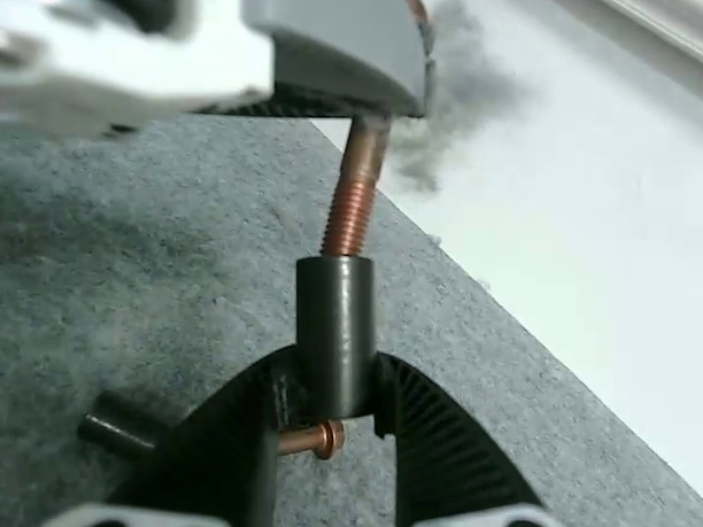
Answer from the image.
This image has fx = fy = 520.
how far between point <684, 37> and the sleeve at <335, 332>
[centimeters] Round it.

The segment joining point <684, 37> and the sleeve at <335, 332> has a length of 39 cm.

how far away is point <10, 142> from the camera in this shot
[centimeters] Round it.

Looking through the camera, point <10, 142> is about 28 cm away.

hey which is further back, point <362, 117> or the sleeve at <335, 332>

Of point <362, 117> and the sleeve at <335, 332>, the more distant from the viewpoint is point <362, 117>.

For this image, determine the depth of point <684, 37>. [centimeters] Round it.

Looking through the camera, point <684, 37> is about 36 cm away.

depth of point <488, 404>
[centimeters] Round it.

Point <488, 404> appears at a camera distance of 34 cm.

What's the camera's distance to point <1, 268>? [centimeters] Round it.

The photo places point <1, 268> at a depth of 22 cm.

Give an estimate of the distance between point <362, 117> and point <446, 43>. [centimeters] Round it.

Measured point to point, point <362, 117> and point <446, 43> are 40 cm apart.

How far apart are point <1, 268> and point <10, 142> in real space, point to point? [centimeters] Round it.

Measured point to point, point <1, 268> and point <10, 142> are 10 cm apart.

